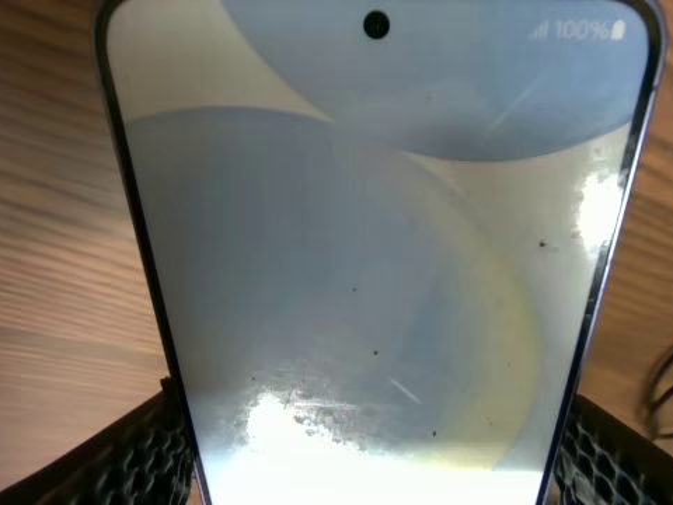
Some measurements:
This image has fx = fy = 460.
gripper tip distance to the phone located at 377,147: 5.8 centimetres
